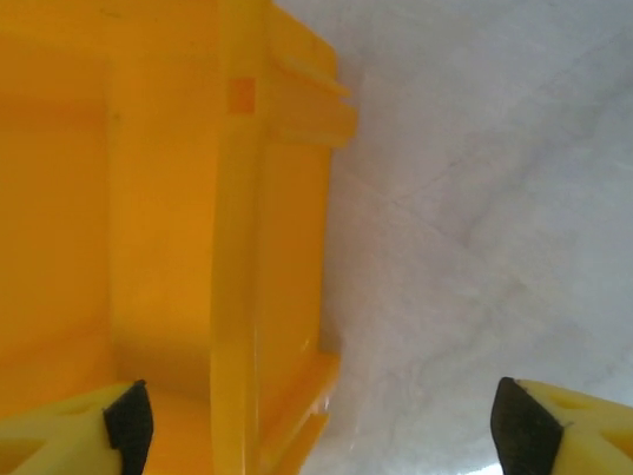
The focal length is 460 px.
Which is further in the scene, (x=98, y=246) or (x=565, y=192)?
(x=98, y=246)

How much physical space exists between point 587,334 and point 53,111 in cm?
20.3

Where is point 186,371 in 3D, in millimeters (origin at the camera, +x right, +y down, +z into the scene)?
(-56, 58, 201)

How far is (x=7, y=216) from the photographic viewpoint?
16.2cm

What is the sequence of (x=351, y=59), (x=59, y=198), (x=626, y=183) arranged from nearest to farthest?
1. (x=626, y=183)
2. (x=351, y=59)
3. (x=59, y=198)

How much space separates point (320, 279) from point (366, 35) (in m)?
0.086

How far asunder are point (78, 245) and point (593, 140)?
0.628 feet

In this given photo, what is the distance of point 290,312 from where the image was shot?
0.468ft

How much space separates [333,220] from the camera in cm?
16.9

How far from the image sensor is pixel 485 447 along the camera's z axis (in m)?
0.163

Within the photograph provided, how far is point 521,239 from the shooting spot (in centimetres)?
14.9

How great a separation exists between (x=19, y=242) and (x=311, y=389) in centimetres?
11.8

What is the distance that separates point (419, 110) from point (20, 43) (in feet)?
0.454

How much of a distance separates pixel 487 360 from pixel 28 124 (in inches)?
7.16

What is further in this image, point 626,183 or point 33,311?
point 33,311

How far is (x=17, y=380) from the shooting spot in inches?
6.78

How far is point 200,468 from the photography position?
6.37 inches

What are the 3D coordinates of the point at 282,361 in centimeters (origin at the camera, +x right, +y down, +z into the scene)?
(-1.0, 3.7, 13.8)

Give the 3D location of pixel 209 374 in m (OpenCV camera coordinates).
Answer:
(-0.046, 0.058, 0.197)

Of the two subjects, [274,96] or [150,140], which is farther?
[150,140]

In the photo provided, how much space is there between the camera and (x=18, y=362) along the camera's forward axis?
6.78 inches

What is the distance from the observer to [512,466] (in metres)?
0.086

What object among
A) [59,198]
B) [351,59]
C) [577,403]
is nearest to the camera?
[577,403]
